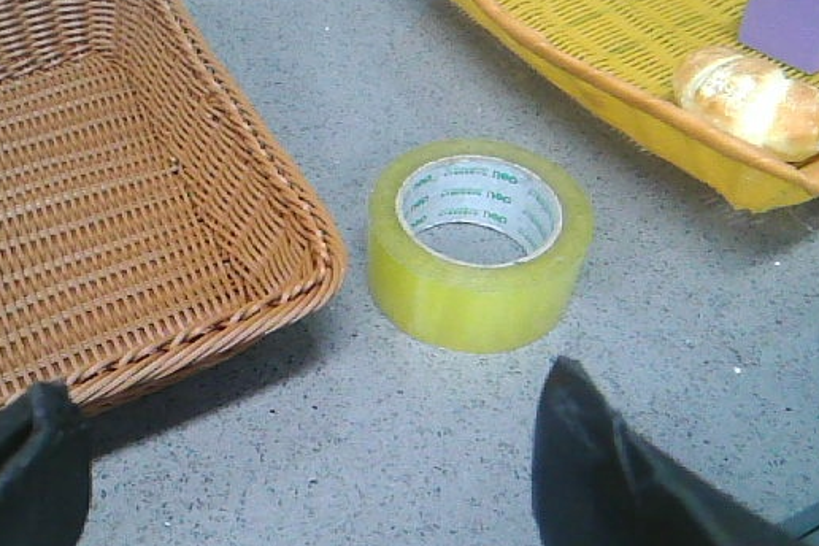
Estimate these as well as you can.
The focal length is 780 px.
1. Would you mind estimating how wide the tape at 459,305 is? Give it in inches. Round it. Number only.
4
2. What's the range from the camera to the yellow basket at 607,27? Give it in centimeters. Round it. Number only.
57
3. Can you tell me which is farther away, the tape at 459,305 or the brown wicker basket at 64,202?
brown wicker basket
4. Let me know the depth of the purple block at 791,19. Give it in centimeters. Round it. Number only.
51
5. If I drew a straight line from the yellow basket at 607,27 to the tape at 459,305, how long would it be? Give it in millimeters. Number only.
313
